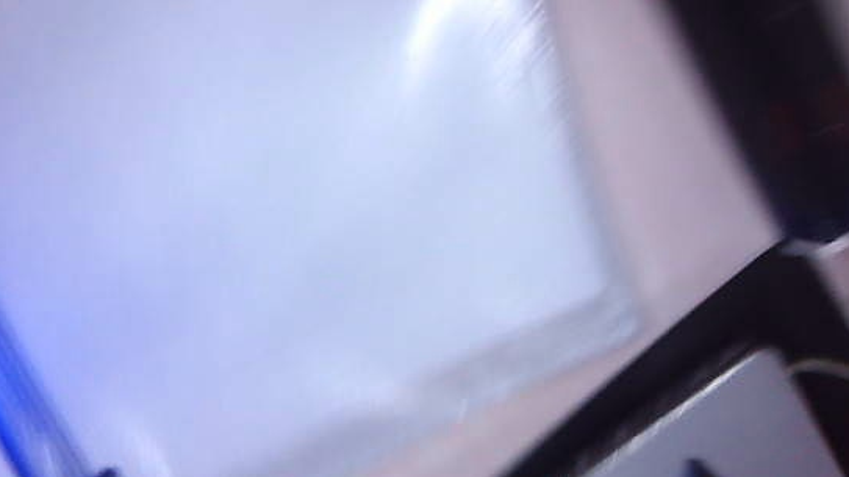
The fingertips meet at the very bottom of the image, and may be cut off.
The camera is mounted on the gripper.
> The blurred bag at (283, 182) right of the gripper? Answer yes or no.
No
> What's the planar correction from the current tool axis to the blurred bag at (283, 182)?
Shift 6.9 cm left and 5.6 cm down.
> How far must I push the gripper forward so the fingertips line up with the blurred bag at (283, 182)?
Close to 17.1 cm.
